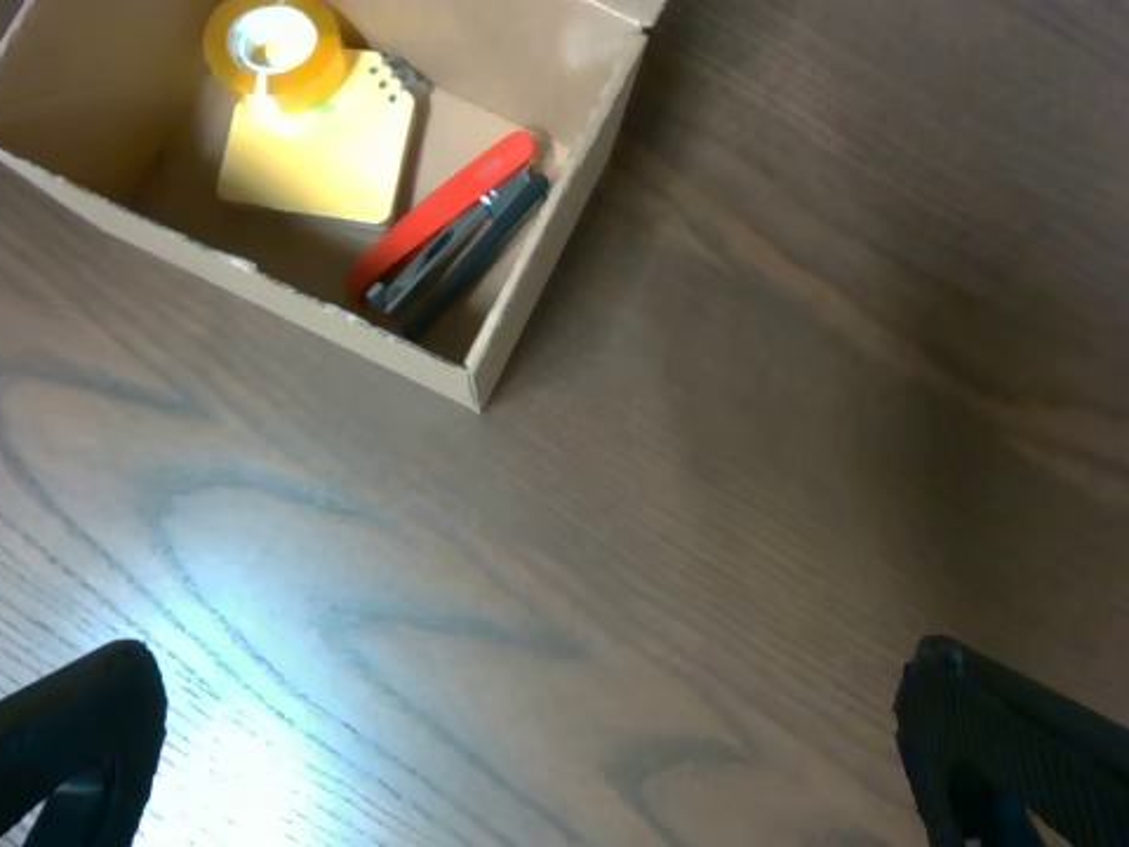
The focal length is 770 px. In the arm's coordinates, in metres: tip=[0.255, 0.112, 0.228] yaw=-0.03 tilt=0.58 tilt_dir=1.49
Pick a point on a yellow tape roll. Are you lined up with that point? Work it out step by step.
Yellow tape roll: pixel (276, 55)
Spot straight below the gripper: (506, 585)
Error right in the image ≈ -0.103 m
Error up in the image ≈ 0.229 m
Image right, in the arm's axes = (cos(yaw), sin(yaw)) = (cos(-0.03), sin(-0.03)) = (1.000, -0.030)
Image up, in the arm's axes = (-sin(yaw), cos(yaw)) = (0.030, 1.000)
Move = error right × image right + error up × image up = -0.103 × (1.000, -0.030) + 0.229 × (0.030, 1.000) = (-0.096, 0.232) m
Goal = tip + move = (0.255, 0.112) + (-0.096, 0.232) = (0.159, 0.344) m
Distance to move = √((-0.096)² + 0.232²) = 0.251 m
Lined up (within 0.02 m)? 0.251 ≥ 0.02, so no
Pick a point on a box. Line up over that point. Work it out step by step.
Box: pixel (97, 107)
Spot straight below the gripper: (506, 585)
Error right in the image ≈ -0.163 m
Error up in the image ≈ 0.187 m
Image right, in the arm's axes = (cos(yaw), sin(yaw)) = (cos(-0.03), sin(-0.03)) = (1.000, -0.030)
Image up, in the arm's axes = (-sin(yaw), cos(yaw)) = (0.030, 1.000)
Move = error right × image right + error up × image up = -0.163 × (1.000, -0.030) + 0.187 × (0.030, 1.000) = (-0.157, 0.192) m
Goal = tip + move = (0.255, 0.112) + (-0.157, 0.192) = (0.098, 0.304) m
Distance to move = √((-0.157)² + 0.192²) = 0.248 m
Lined up to begin with (within 0.02 m)? 0.248 ≥ 0.02, so no
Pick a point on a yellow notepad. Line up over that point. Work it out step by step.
Yellow notepad: pixel (311, 163)
Spot straight below the gripper: (506, 585)
Error right in the image ≈ -0.088 m
Error up in the image ≈ 0.183 m
Image right, in the arm's axes = (cos(yaw), sin(yaw)) = (cos(-0.03), sin(-0.03)) = (1.000, -0.030)
Image up, in the arm's axes = (-sin(yaw), cos(yaw)) = (0.030, 1.000)
Move = error right × image right + error up × image up = -0.088 × (1.000, -0.030) + 0.183 × (0.030, 1.000) = (-0.083, 0.186) m
Goal = tip + move = (0.255, 0.112) + (-0.083, 0.186) = (0.172, 0.298) m
Distance to move = √((-0.083)² + 0.186²) = 0.204 m
Lined up to begin with (within 0.02 m)? 0.204 ≥ 0.02, so no
